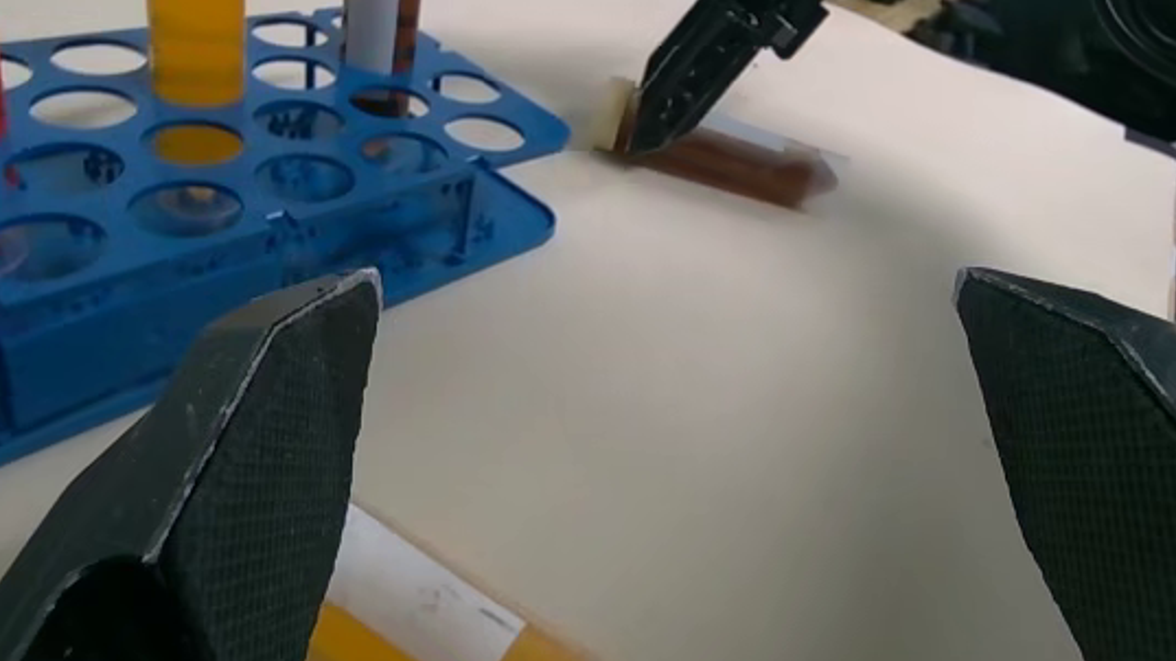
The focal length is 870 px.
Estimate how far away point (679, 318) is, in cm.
29.5
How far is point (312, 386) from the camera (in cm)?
8.0
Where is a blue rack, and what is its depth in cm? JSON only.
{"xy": [47, 309], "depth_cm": 18.9}
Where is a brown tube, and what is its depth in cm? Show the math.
Pixel: (780, 171)
Edges: (706, 185), (728, 123)
Size in the image = √((728 − 706)² + (185 − 123)²) = 66 px
Real size ≈ 2.9 cm
Distance from the camera = focal length × real size / size in the image = 870 × 2.9 / 66 = 38.2 cm
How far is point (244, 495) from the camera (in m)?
0.07
